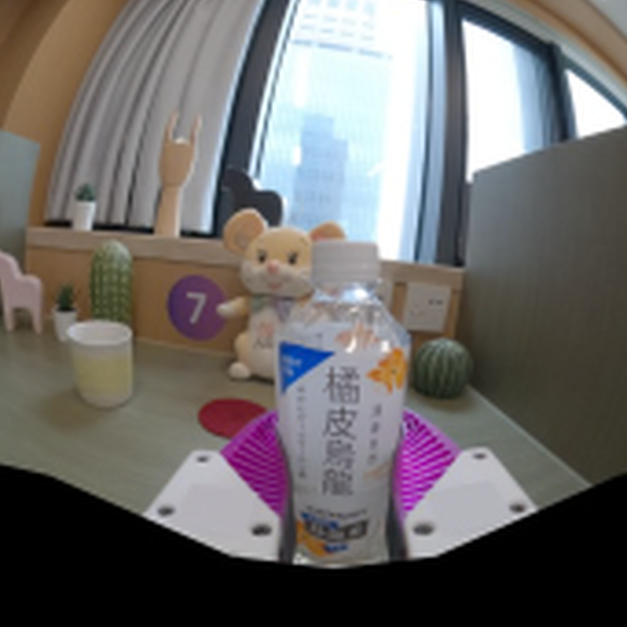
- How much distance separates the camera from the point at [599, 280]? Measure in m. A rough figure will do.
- Depth: 0.24 m.
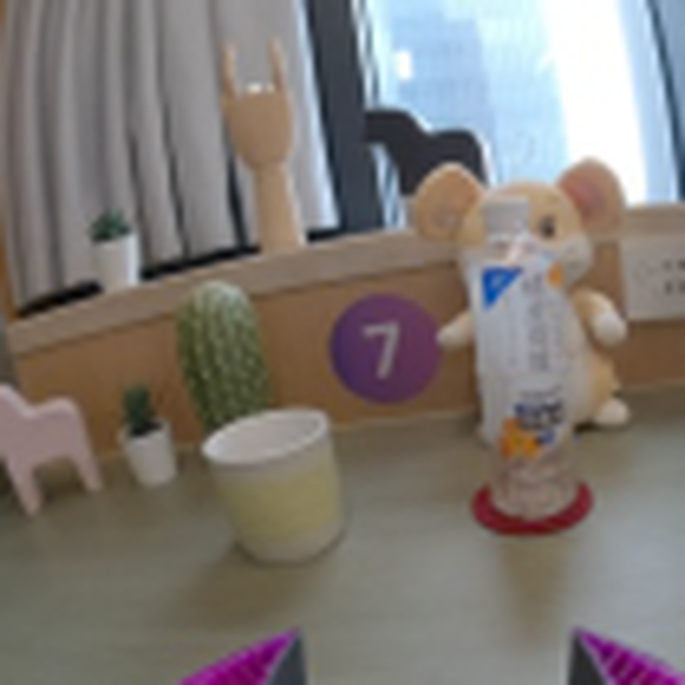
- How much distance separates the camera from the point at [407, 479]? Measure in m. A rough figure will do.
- Depth: 0.48 m.
